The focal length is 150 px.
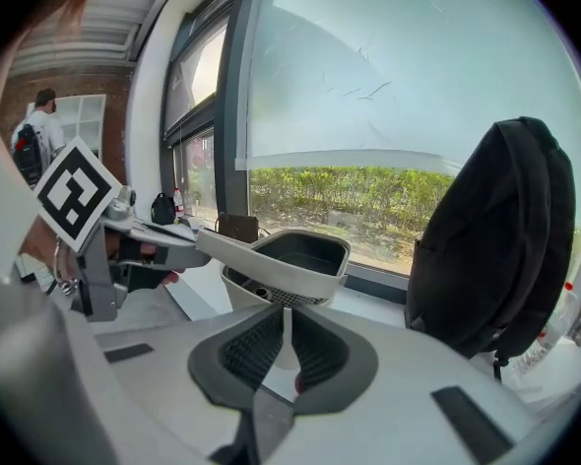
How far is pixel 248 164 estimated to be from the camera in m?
0.584

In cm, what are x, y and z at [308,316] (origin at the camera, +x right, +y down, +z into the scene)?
(1.1, 5.1, 8.2)

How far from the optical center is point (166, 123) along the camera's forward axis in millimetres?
810

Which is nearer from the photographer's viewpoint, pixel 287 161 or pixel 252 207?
pixel 287 161

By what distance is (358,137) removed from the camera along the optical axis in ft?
1.172

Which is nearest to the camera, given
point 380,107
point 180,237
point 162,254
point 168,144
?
point 162,254

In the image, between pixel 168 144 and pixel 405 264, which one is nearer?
pixel 405 264

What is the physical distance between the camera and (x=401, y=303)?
0.349m

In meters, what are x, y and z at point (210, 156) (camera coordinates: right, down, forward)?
(-0.460, -0.439, 0.735)

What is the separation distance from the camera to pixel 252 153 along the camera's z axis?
564 mm

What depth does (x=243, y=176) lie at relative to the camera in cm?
60.0

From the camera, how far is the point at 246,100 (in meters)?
0.494

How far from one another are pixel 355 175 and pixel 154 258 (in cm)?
49.3

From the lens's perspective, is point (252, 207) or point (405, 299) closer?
point (405, 299)

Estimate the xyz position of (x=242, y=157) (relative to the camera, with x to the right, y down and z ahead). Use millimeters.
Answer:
(-200, -317, 568)

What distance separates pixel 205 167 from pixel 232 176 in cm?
40.6

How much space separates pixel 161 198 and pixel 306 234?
120.9cm

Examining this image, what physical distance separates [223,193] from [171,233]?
433mm

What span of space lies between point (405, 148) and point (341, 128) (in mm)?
188

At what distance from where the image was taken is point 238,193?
60.0 centimetres

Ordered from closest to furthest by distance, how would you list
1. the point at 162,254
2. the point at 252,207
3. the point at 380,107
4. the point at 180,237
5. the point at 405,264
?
the point at 162,254 < the point at 180,237 < the point at 380,107 < the point at 405,264 < the point at 252,207

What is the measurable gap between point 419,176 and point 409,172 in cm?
3.1

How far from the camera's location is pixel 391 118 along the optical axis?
296 millimetres
